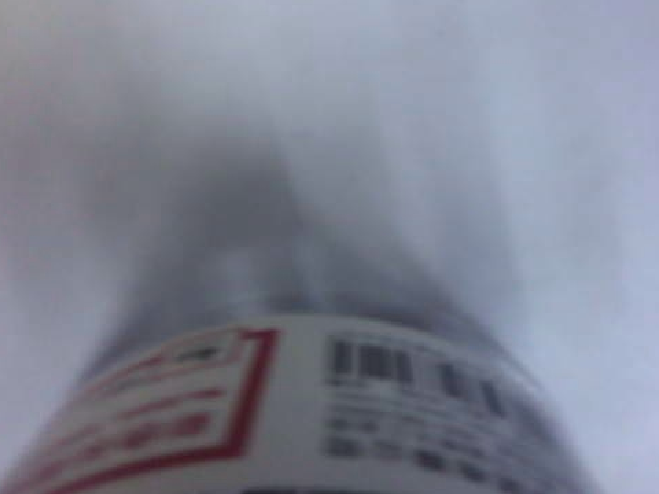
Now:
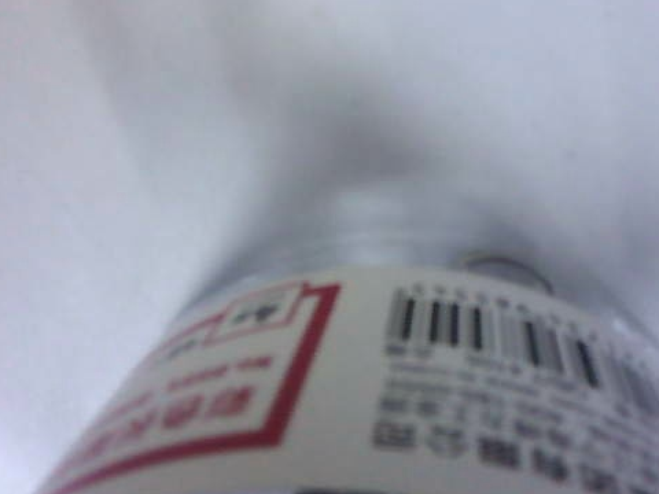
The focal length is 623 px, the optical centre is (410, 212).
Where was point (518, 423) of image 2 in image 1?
moved
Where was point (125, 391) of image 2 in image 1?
moved
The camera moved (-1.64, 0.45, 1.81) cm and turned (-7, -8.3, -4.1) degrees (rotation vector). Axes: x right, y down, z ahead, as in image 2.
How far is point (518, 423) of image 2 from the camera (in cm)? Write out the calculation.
Match in image 1: it moved, so can't triangulate
Estimated depth ≈ 5.1 cm
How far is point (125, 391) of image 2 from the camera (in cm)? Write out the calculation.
Match in image 1: it moved, so can't triangulate
Estimated depth ≈ 6.9 cm
